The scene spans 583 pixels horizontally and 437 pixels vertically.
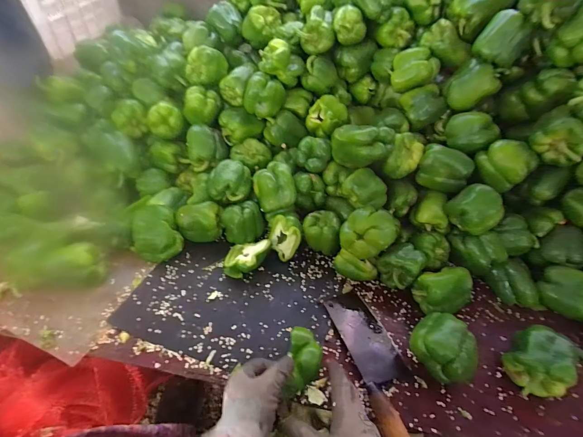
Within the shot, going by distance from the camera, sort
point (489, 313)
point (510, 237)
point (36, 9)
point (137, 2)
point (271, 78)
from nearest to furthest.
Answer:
point (489, 313)
point (510, 237)
point (271, 78)
point (36, 9)
point (137, 2)

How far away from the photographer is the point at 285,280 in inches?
27.11

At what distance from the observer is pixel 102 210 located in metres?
0.762

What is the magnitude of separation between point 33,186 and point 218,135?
0.473 metres

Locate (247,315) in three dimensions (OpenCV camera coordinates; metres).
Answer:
(-0.084, 0.187, 0.622)

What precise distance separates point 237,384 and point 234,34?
89.1 centimetres

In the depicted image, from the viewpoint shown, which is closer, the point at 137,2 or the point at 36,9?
the point at 36,9

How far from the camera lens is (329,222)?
0.706 m

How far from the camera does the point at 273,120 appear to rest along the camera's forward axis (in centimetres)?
80.3

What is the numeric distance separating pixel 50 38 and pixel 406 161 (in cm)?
107.2

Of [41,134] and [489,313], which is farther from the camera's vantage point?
[41,134]

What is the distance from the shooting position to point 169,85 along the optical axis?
2.815ft

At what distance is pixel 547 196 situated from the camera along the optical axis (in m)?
0.719

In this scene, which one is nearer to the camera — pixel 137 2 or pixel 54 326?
pixel 54 326

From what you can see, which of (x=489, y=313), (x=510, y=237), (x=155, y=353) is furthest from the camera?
(x=510, y=237)

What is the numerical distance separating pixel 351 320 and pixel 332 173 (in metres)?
0.328

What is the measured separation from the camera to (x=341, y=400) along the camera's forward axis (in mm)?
372

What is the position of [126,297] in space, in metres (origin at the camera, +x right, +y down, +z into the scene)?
(-0.330, 0.159, 0.647)

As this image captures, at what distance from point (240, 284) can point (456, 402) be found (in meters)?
0.431

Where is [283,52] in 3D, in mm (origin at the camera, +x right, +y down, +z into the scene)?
(-18, -384, 746)

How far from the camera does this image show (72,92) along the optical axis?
85.2 centimetres

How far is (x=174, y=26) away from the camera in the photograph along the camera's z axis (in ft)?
3.341

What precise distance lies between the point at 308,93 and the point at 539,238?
2.028 feet
